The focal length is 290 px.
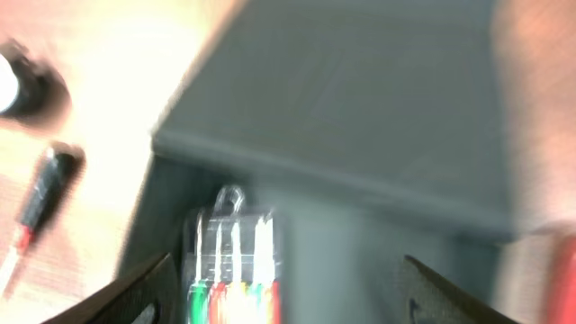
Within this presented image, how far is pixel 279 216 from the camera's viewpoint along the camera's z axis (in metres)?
0.228

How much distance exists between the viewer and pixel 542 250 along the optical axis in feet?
0.649

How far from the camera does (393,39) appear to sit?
0.231 m

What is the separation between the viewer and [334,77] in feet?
0.631

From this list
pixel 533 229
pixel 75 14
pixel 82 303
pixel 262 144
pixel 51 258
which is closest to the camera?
pixel 82 303

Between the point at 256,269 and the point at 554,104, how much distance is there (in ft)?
0.812

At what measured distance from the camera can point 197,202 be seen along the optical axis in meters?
0.217

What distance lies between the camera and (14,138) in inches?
10.87

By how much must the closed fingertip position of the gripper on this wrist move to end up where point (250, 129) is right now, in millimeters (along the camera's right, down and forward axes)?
(-19, -53, 69)

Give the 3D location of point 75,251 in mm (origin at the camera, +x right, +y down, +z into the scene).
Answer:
(-183, 79, 252)

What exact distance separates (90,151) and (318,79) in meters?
0.214

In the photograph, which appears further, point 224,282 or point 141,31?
point 141,31

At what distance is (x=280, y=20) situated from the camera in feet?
0.763

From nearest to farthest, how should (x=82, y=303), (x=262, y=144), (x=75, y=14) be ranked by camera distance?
(x=82, y=303), (x=262, y=144), (x=75, y=14)

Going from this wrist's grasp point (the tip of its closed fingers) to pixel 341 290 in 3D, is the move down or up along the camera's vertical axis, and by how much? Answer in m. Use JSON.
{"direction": "down", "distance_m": 0.060}

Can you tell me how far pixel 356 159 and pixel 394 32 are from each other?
0.450 ft

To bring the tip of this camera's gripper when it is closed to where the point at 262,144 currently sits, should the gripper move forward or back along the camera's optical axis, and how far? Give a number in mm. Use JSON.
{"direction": "forward", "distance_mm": 63}

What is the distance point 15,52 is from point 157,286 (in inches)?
11.99

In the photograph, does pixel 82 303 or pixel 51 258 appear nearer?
pixel 82 303

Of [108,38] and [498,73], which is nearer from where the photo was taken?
[498,73]

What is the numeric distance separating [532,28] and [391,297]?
22.5cm

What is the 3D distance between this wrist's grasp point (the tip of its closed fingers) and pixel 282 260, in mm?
134

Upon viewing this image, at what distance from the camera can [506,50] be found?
0.217 meters

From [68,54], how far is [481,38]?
0.363 meters

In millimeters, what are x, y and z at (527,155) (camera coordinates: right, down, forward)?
(173, -4, 206)

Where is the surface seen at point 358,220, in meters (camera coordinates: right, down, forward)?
(0.055, 0.045, 0.218)

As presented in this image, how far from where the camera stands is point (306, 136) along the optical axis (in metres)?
0.161
